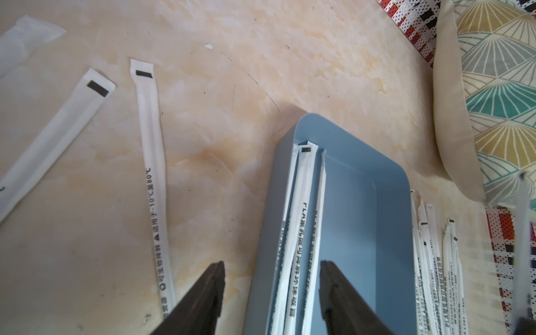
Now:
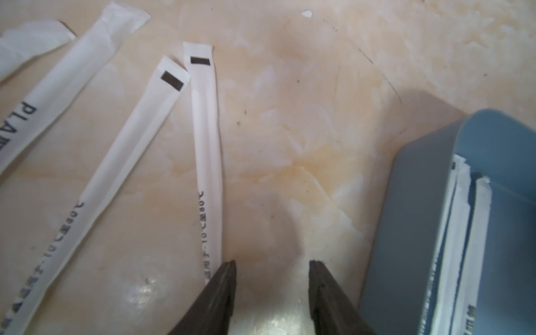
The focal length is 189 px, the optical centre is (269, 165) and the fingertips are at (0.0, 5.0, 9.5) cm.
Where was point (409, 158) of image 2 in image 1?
[281, 144]
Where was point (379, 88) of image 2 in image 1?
[263, 101]
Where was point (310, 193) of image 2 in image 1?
[218, 171]
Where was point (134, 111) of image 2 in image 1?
[60, 110]
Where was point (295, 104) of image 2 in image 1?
[203, 109]
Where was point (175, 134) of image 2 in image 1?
[98, 129]
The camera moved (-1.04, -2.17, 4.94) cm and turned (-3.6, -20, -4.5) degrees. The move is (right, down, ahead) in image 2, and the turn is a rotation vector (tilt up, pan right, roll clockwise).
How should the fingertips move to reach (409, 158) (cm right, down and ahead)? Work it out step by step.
Same point in image 1: (281, 144)
Lens distortion: small
Without the rotation = (281, 144) rotated by (3.6, 20, 4.5) degrees = (354, 133)
Disparity in x = 354 - 409 = -55 px
Pixels from centre = 354 - 269 = 85 px
Depth = (focal length × move right - pixels from centre × move ahead) / disparity = (189 × (-1.04) - 85 × 4.94) / (-55) = (-196.56 - 419.9) / (-55) = -616.46 / (-55) = 11.2 cm
Right of the camera = (x - centre x) × depth / focal length = (409 - 269) × 11.2 / 189 = 8.3 cm
Down from the camera = (y - centre y) × depth / focal length = (158 - 165) × 11.2 / 189 = -0.4 cm
Offset = (right, down, depth) - fingertips = (8.3, -0.4, 11.2) - (0.0, 5.0, 9.5) = (8.3, -5.4, 1.7) cm
If I closed now, would that point be between the fingertips? no
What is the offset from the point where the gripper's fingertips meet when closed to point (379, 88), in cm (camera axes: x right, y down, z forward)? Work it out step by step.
Same point in image 1: (263, 101)
Lens distortion: small
Without the rotation = (263, 101) rotated by (3.6, 20, 4.5) degrees = (338, 86)
Disparity in x = 338 - 379 = -41 px
Pixels from centre = 338 - 269 = 69 px
Depth = (focal length × move right - pixels from centre × move ahead) / disparity = (189 × (-1.04) - 69 × 4.94) / (-41) = (-196.56 - 340.86) / (-41) = -537.42 / (-41) = 13.1 cm
Right of the camera ≈ 7.6 cm
Down from the camera ≈ -5.0 cm
Offset = (right, down, depth) - fingertips = (7.6, -5.0, 13.1) - (0.0, 5.0, 9.5) = (7.6, -10.0, 3.6) cm
If I closed now, would that point be between the fingertips? no
